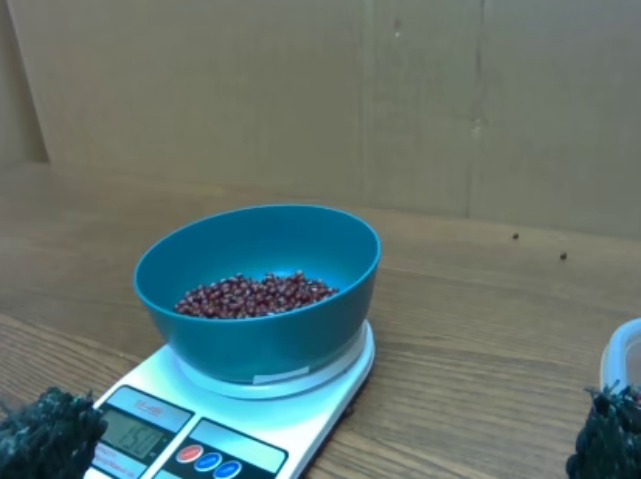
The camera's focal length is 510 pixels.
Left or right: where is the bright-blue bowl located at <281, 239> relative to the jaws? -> Left
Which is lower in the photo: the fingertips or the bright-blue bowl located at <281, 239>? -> The fingertips
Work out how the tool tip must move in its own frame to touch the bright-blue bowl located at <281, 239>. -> Left 0.053 m; down 0.111 m; forward 0.317 m
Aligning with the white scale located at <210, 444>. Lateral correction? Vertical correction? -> Left 0.081 m; down 0.172 m
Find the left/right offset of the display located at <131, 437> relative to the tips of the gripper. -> Left 0.134 m
